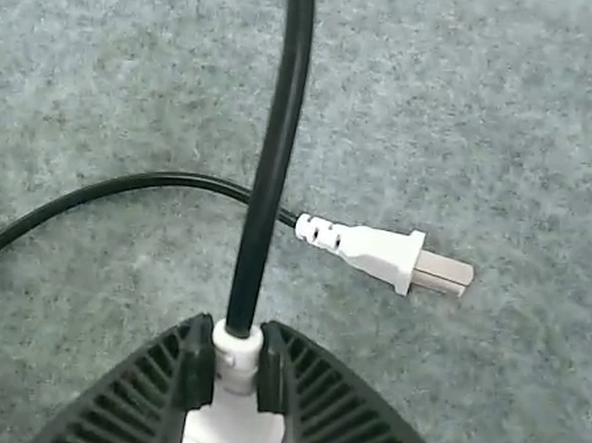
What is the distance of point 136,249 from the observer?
0.632 ft

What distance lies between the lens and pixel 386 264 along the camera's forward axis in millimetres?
174

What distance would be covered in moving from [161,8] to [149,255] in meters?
0.103

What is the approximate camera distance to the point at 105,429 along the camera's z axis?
92 mm

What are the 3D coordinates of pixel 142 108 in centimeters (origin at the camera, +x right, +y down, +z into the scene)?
(-5.6, -4.1, 21.5)

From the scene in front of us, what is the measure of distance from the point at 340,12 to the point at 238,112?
0.194ft

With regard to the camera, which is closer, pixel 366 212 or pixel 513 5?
pixel 366 212

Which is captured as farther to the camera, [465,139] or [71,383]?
[465,139]

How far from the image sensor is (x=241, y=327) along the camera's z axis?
11.7 centimetres

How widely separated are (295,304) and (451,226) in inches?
2.28

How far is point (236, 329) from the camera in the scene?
0.118m

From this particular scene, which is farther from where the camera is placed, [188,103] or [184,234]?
[188,103]

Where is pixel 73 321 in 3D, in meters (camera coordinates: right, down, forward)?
(-0.070, 0.031, 0.183)

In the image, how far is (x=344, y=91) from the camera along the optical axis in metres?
0.218

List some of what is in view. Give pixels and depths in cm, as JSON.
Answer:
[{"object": "loose two-prong plug", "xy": [404, 256], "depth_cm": 16.9}]

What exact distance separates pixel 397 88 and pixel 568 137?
6.1cm

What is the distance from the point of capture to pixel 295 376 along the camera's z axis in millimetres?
109

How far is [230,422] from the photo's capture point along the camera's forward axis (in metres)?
0.125
